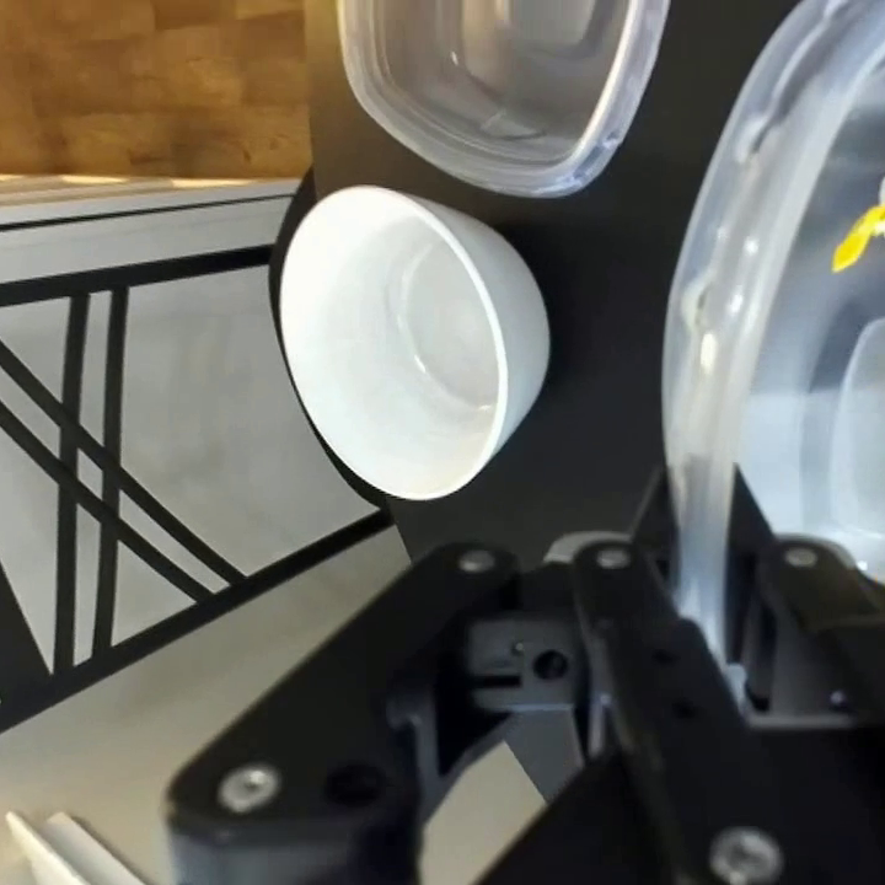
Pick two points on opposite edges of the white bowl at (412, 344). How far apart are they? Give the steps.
Real size ≈ 15.3 cm
Edge pixels: (279, 281), (530, 407)
Apparent size = √((530 - 279)² + (407 - 281)²) = 281 px
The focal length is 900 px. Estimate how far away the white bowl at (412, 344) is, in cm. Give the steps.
Distance = focal length × real size / apparent size = 900 × 15.3 / 281 = 49.0 cm
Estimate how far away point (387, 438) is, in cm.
51.2
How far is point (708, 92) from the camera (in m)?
0.390
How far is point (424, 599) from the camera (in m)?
0.116
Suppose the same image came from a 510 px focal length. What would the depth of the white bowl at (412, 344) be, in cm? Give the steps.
Distance = focal length × real size / apparent size = 510 × 15.3 / 281 = 27.8 cm
